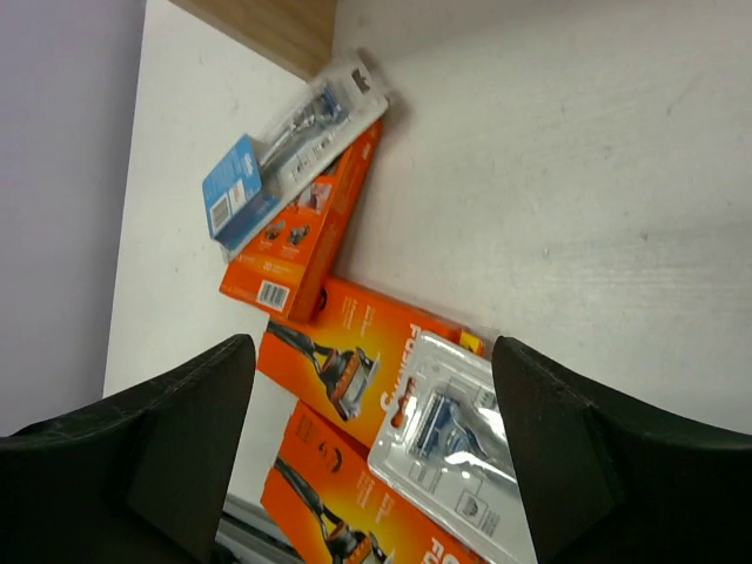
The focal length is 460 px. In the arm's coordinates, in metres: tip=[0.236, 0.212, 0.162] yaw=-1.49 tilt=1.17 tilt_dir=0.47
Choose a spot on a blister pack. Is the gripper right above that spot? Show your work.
Blister pack: at (440, 451)
Going straight down, the gripper lands at: (552, 343)
Offset right in the picture ~ -0.058 m
Offset up in the picture ~ -0.064 m
Picture right, in the arm's axes = (cos(yaw), sin(yaw)) = (cos(-1.49), sin(-1.49)) = (0.081, -0.997)
Picture up, in the arm's axes = (-sin(yaw), cos(yaw)) = (0.997, 0.081)
Move = offset right * picture right + offset up * picture up = -0.058 * (0.081, -0.997) + (-0.064) * (0.997, 0.081) = (-0.069, 0.053) m
Goal = tip + move = (0.236, 0.212) + (-0.069, 0.053) = (0.167, 0.265) m
Length of the move = sqrt((-0.069)**2 + 0.053**2) = 0.087 m
Lined up (within 0.02 m)? 0.087 >= 0.02, so no
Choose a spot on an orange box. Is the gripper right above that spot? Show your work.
Orange box: at (337, 514)
Going straight down, the gripper lands at: (552, 343)
Offset right in the picture ~ -0.146 m
Offset up in the picture ~ -0.119 m
Picture right, in the arm's axes = (cos(yaw), sin(yaw)) = (cos(-1.49), sin(-1.49)) = (0.081, -0.997)
Picture up, in the arm's axes = (-sin(yaw), cos(yaw)) = (0.997, 0.081)
Move = offset right * picture right + offset up * picture up = -0.146 * (0.081, -0.997) + (-0.119) * (0.997, 0.081) = (-0.130, 0.136) m
Goal = tip + move = (0.236, 0.212) + (-0.130, 0.136) = (0.106, 0.348) m
Length of the move = sqrt((-0.130)**2 + 0.136**2) = 0.188 m
Lined up (within 0.02 m)? 0.188 >= 0.02, so no
